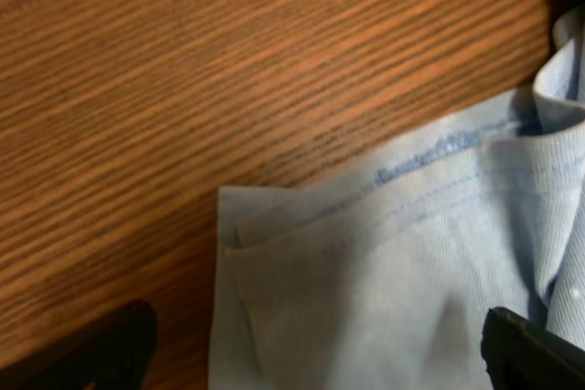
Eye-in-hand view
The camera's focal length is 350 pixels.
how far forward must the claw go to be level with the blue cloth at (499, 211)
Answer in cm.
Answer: About 3.3 cm.
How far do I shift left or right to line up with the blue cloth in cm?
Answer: 6.1 cm right.
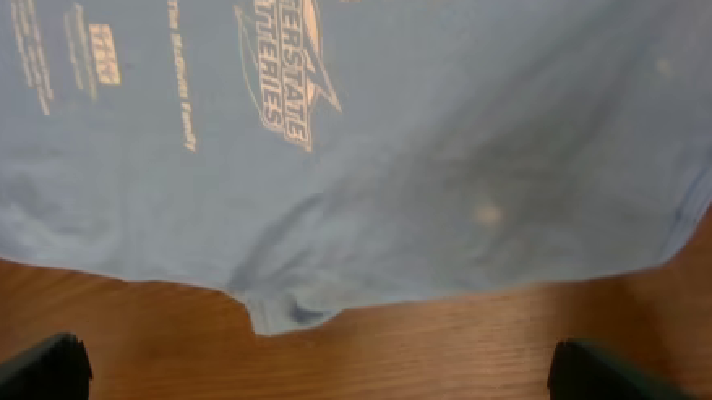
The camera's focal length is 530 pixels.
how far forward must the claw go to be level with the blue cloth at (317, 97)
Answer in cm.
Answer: About 24.6 cm.
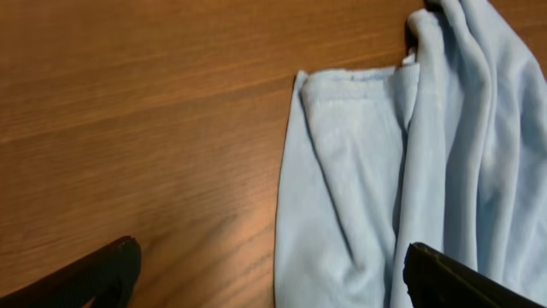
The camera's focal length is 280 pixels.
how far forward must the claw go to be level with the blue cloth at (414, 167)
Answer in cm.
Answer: About 11.8 cm.
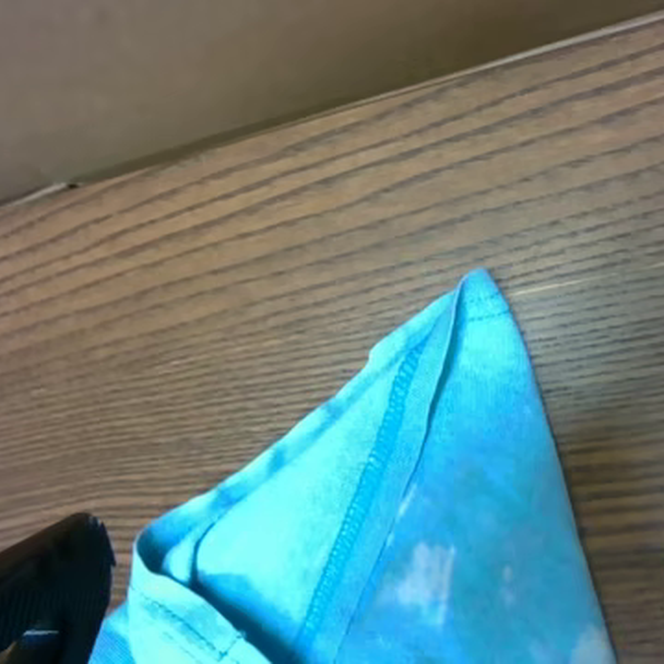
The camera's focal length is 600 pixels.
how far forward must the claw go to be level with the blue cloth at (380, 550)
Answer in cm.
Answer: About 7.9 cm.
